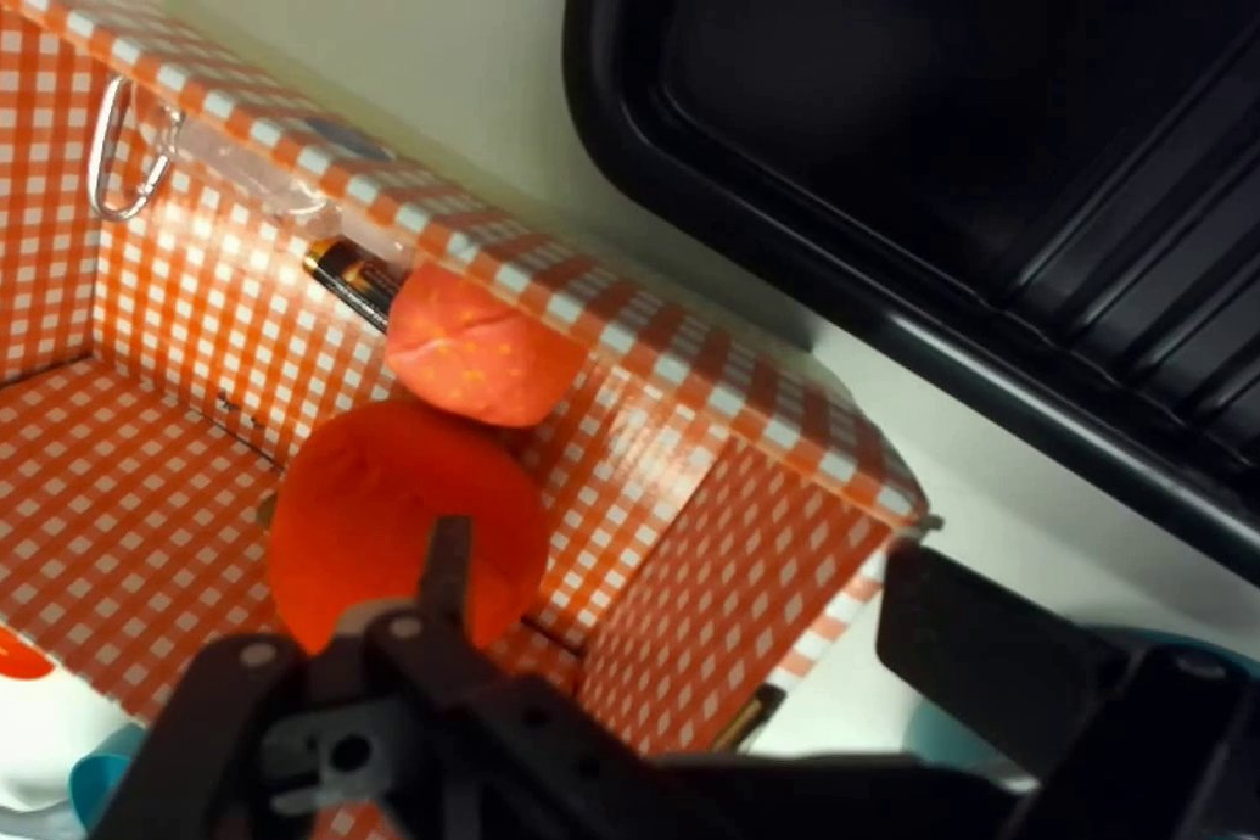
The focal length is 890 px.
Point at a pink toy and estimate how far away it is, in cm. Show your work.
Pixel: (483, 347)
Edge pixels: (392, 309), (557, 404)
Size in the image = √((557 - 392)² + (404 - 309)²) = 190 px
Physical size ≈ 4.8 cm
Distance = focal length × physical size / size in the image = 890 × 4.8 / 190 = 22.5 cm
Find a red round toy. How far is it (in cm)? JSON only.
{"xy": [406, 511], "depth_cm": 23.4}
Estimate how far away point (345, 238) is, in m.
0.266
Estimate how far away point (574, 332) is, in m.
0.156
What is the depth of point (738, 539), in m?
0.218
